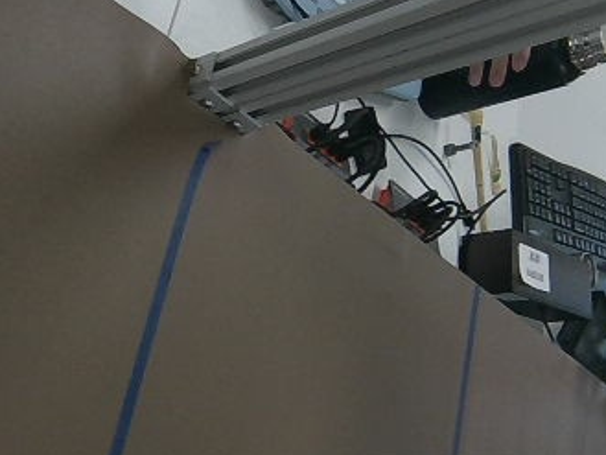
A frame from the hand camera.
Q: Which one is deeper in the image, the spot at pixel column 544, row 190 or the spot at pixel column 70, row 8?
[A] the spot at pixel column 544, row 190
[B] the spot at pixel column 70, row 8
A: A
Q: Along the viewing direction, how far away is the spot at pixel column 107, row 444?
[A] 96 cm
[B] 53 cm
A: B
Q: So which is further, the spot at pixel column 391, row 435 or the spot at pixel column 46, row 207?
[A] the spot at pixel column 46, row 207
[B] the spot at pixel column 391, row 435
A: B
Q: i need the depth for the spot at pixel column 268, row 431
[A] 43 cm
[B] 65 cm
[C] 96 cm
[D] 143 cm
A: B
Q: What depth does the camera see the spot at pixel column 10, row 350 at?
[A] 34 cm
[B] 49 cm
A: B
